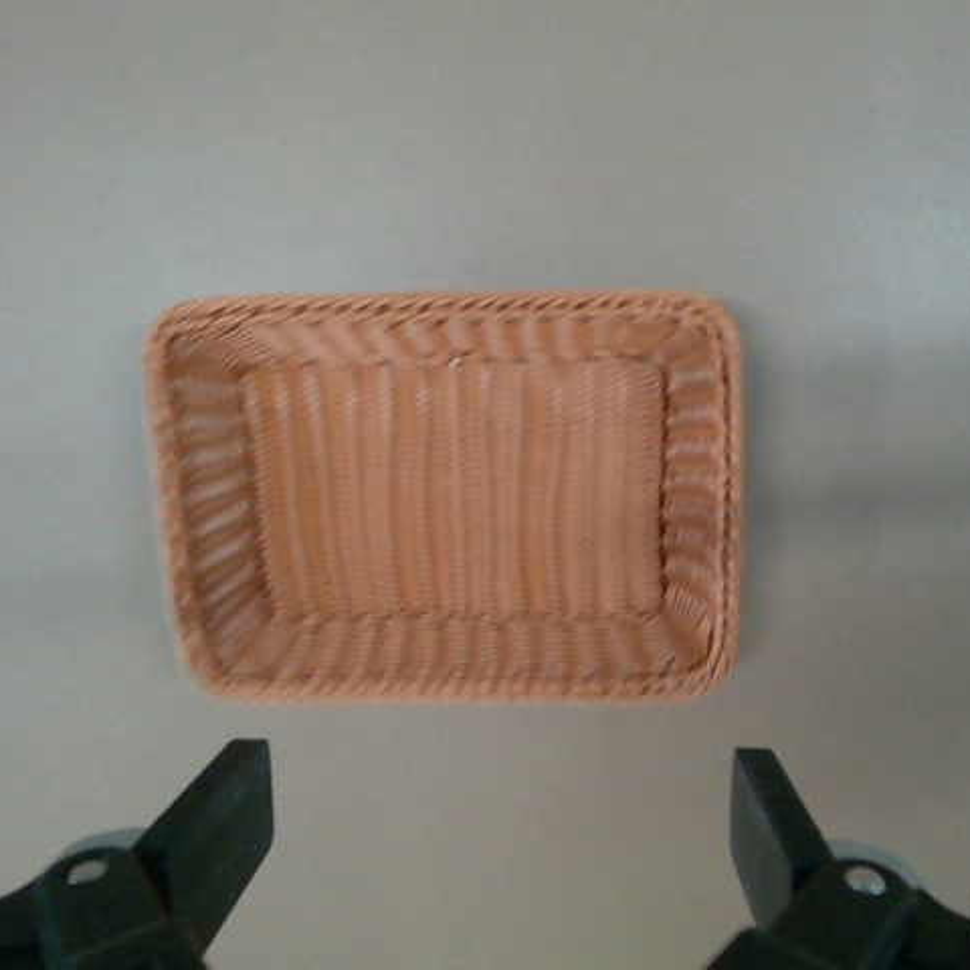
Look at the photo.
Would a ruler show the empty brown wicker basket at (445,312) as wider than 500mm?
no

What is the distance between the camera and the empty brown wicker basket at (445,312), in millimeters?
roughly 443mm

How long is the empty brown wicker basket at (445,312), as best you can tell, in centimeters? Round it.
roughly 34cm

